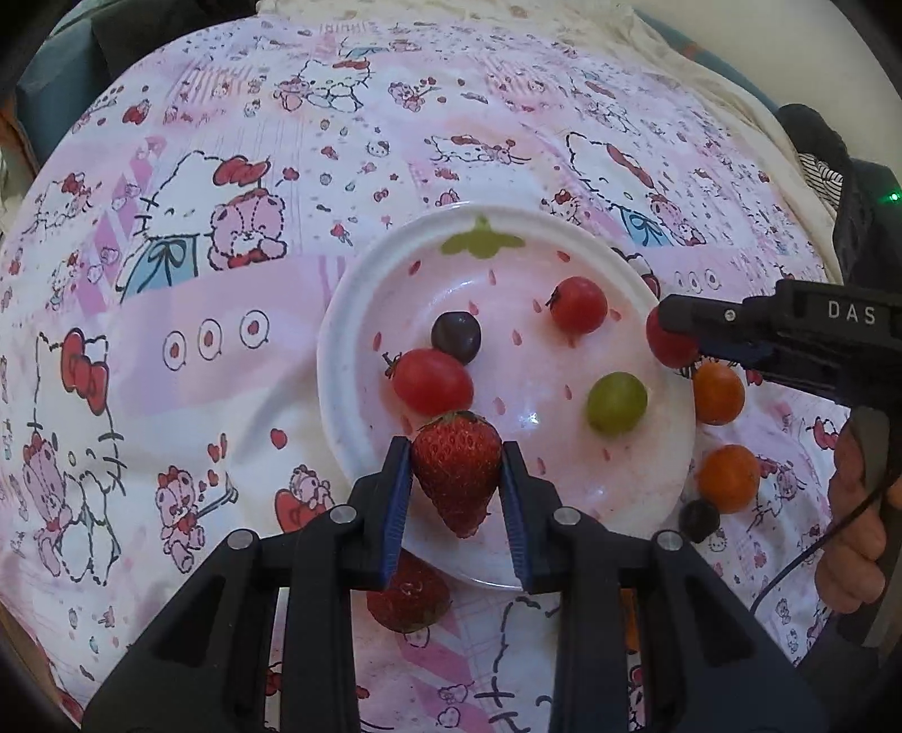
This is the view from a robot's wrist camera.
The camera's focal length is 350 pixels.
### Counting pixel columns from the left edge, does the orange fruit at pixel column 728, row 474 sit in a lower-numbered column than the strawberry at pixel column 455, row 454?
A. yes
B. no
B

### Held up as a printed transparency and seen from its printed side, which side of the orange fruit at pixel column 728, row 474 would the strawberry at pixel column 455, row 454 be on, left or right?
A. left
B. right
A

